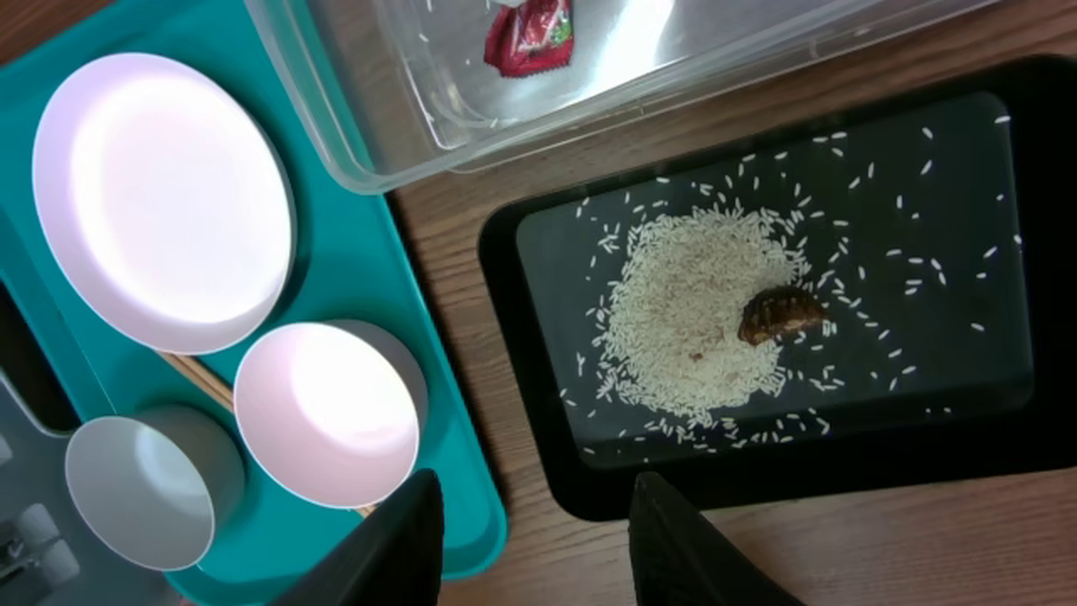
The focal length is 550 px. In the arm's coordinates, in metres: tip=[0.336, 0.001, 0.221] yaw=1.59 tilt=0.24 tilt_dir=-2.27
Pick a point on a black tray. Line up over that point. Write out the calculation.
Black tray: pixel (963, 426)
Spot straight below the gripper: (609, 258)
Error right in the picture ≈ 0.193 m
Error up in the picture ≈ -0.083 m
Picture right, in the arm's axes = (cos(yaw), sin(yaw)) = (cos(1.59), sin(1.59)) = (-0.019, 1.000)
Picture up, in the arm's axes = (-sin(yaw), cos(yaw)) = (-1.000, -0.019)
Move = error right · picture right + error up · picture up = 0.193 · (-0.019, 1.000) + (-0.083) · (-1.000, -0.019) = (0.079, 0.195) m
New position = tip + move = (0.336, 0.001) + (0.079, 0.195) = (0.415, 0.196) m
Distance to move = √(0.079² + 0.195²) = 0.210 m
Lined up already (within 0.02 m)? 0.210 ≥ 0.02, so no
